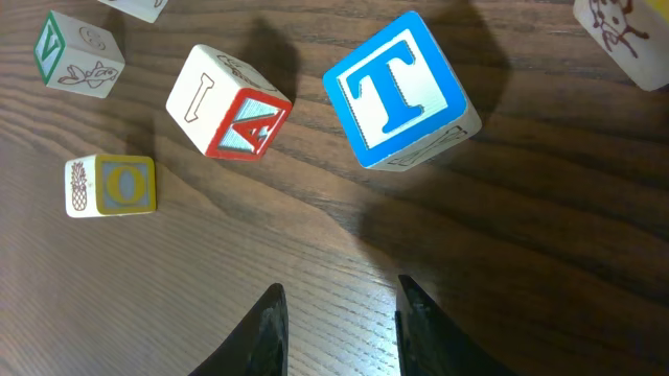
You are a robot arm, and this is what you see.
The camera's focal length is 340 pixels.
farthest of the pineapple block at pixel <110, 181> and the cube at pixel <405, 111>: pineapple block
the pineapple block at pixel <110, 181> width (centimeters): 2.9
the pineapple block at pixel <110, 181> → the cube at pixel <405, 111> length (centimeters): 14.8
